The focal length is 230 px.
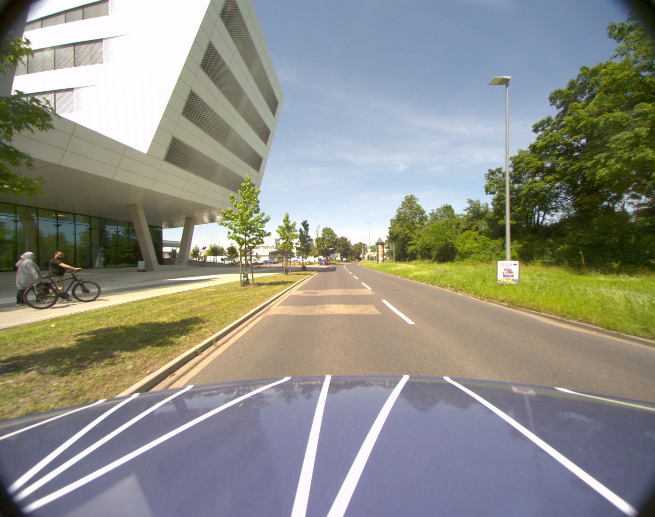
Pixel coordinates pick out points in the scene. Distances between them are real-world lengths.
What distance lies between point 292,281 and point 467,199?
36.7 metres

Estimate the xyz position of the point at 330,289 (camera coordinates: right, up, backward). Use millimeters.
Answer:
(82, -1390, -11194)

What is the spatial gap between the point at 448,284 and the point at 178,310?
11.3 metres

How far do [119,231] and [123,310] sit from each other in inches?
1130

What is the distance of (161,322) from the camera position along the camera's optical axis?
5.67 metres

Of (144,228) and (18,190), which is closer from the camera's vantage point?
(18,190)

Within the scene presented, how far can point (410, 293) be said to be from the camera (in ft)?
32.4

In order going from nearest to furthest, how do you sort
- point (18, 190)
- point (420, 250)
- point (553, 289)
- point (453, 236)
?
point (18, 190)
point (553, 289)
point (453, 236)
point (420, 250)

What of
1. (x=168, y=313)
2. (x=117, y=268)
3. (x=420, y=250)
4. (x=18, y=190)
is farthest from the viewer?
(x=420, y=250)

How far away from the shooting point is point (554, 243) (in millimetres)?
21499

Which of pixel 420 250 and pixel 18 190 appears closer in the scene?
pixel 18 190

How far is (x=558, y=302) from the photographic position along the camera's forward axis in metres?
6.41

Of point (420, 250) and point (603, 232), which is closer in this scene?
point (603, 232)

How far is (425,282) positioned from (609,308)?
29.5ft

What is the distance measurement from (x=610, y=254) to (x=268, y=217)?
23.4m

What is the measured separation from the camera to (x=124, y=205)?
74.2 feet

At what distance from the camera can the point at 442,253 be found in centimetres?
4036

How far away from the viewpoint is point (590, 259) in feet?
60.2

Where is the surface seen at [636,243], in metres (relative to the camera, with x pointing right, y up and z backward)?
(20.04, 1.15, -14.96)

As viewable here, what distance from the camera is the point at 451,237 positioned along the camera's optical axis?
118 feet

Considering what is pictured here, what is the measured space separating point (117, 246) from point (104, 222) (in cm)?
840

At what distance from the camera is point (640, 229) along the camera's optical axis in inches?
608

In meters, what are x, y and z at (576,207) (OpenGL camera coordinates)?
(22.54, 4.88, -20.90)
